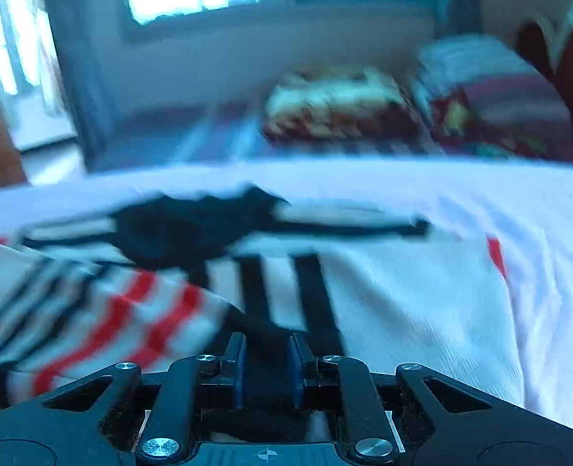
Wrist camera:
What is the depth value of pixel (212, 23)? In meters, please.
1.49 m.
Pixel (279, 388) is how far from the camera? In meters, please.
0.15 m or so.
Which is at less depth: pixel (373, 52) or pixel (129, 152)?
Pixel (129, 152), it seems.
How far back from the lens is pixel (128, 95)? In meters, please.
About 1.65 m.
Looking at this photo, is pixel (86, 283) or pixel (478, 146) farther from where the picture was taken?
Pixel (478, 146), I'd say.
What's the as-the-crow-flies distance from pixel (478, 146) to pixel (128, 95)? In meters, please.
About 1.61 m.
